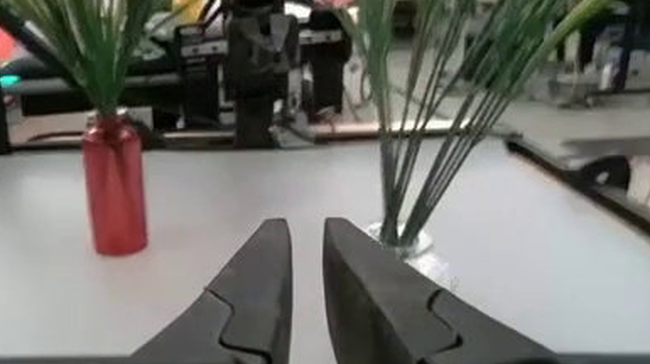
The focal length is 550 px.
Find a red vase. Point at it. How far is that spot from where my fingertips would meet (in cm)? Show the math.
Where the fingertips would meet: pixel (303, 244), depth ≈ 10.9 cm
Red vase: pixel (115, 189), depth ≈ 49.3 cm
Ahead = object depth − fingertip depth = 49.3 − 10.9 = 38.4 cm
Right of the fingertips ≈ -13.1 cm
Down from the fingertips ≈ 1.6 cm
Straight-line distance = √(ahead² + right² + down²) = √(38.4² + (-13.1)² + 1.6²) = 40.6 cm
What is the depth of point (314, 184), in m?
0.66
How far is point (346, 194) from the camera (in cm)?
62.5
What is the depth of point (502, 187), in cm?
64.4
